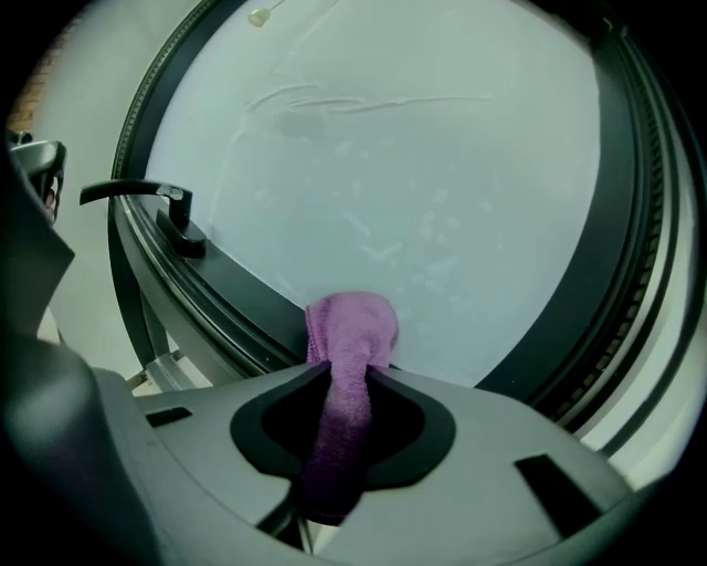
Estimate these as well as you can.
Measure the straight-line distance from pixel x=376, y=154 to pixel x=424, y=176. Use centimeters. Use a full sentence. The direct distance between pixel x=376, y=154 and pixel x=424, y=176 works out to 4.3 centimetres.
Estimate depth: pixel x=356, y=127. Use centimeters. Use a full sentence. As far as I can tell, pixel x=356, y=127 is 11.3 centimetres from the camera.
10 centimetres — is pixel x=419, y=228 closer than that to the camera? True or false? false
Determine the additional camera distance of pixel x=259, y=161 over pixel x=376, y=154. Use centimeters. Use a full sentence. The depth offset of pixel x=259, y=161 relative to pixel x=376, y=154 is 2.2 centimetres.
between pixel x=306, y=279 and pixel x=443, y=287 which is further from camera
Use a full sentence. Looking at pixel x=306, y=279 and pixel x=443, y=287, the one further back is pixel x=306, y=279.
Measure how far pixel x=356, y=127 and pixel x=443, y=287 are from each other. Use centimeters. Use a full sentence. Pixel x=443, y=287 lies at a distance from pixel x=356, y=127 of about 15.7 centimetres.
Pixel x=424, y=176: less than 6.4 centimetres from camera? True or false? false
